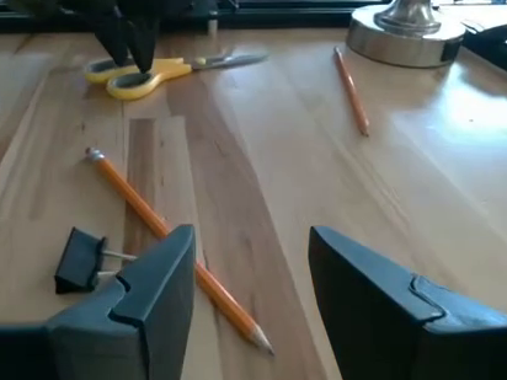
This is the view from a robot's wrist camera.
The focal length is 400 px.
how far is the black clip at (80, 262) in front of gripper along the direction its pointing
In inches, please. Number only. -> 2.9
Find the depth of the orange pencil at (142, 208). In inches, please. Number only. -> 9.3
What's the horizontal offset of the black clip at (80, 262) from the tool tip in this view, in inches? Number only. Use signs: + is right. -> -3.2
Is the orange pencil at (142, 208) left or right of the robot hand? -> left
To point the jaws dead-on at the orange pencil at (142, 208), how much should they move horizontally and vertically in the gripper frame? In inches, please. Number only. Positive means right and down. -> -2.3, 1.9
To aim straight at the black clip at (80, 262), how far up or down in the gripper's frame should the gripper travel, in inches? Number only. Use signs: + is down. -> 2.2
